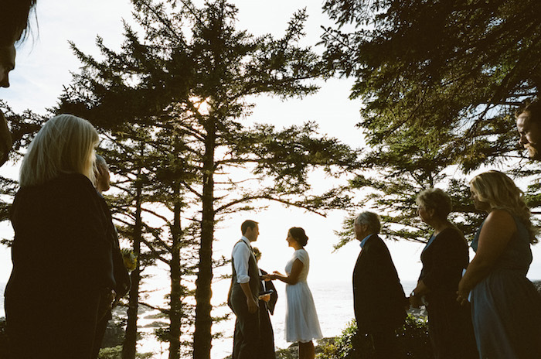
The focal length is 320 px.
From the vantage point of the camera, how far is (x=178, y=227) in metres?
13.5

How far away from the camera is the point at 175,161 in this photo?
816 cm

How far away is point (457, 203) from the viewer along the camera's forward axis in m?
11.5

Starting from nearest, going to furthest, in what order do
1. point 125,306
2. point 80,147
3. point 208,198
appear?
point 80,147 < point 208,198 < point 125,306

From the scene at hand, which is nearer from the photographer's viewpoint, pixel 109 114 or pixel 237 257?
pixel 237 257

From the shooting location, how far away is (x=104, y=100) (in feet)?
25.8

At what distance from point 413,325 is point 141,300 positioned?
39.3 feet

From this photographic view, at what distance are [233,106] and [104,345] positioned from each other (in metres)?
19.3

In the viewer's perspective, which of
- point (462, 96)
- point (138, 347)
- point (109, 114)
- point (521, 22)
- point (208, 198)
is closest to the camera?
point (521, 22)

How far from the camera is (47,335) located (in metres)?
1.20

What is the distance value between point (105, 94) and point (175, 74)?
2.18 meters

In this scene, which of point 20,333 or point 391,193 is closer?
point 20,333

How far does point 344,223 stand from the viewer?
45.5 feet

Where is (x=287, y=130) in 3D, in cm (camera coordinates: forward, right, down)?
(923, 50, -142)

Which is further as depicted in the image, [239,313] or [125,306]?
[125,306]

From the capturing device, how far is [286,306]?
17.0 feet

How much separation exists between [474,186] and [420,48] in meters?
2.38

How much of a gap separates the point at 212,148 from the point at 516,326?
322 inches

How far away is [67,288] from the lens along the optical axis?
125 centimetres

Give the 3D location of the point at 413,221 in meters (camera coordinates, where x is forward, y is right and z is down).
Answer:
(13.27, 5.95, 1.75)

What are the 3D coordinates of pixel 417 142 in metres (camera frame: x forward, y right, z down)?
(7.59, 3.49, -0.87)

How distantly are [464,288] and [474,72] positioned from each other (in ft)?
12.4

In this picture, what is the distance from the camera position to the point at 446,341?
2.91 m
